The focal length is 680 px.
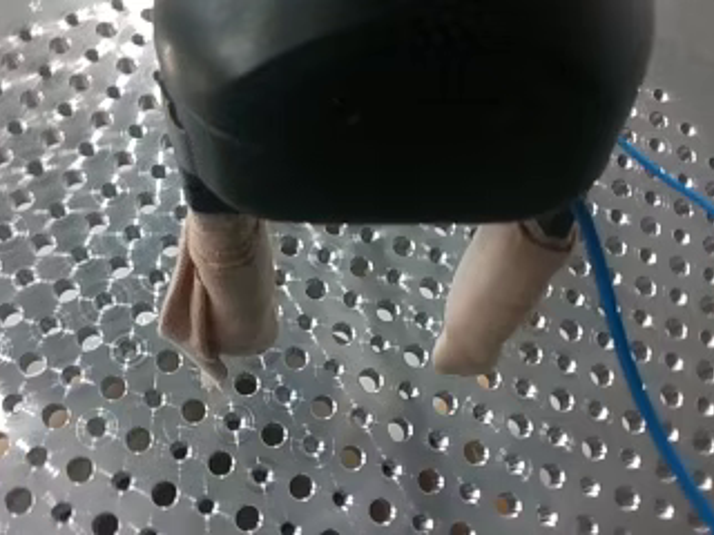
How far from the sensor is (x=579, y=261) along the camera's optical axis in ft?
0.92

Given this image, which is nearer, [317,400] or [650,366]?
[317,400]

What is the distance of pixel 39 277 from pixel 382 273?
124mm

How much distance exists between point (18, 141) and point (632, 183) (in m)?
0.25

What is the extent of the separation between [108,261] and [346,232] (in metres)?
0.09

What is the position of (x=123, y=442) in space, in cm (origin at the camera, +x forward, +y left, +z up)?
(21.9, 7.7, -5.8)

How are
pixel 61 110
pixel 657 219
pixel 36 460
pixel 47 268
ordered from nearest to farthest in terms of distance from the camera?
pixel 36 460 < pixel 47 268 < pixel 61 110 < pixel 657 219

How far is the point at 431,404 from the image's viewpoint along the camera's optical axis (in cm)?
24.5

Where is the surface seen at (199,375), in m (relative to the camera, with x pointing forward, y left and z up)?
(0.232, 0.055, -0.038)

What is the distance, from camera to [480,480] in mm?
237

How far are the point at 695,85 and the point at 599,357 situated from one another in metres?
0.15

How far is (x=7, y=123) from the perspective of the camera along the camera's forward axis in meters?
0.25

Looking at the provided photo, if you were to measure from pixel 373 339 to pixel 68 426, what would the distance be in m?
0.11

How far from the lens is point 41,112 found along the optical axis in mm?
258

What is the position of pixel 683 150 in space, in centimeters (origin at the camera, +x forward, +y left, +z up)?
(31.4, -14.6, 5.2)

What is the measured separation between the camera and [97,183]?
252mm

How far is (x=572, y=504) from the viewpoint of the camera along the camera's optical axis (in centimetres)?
24.0

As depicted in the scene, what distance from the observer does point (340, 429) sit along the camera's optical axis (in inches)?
9.22

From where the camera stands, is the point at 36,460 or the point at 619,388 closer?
the point at 36,460

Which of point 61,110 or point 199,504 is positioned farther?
point 61,110

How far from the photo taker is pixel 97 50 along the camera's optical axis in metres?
0.27

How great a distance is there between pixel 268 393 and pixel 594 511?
0.12 meters

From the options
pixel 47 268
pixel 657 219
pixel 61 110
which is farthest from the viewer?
pixel 657 219
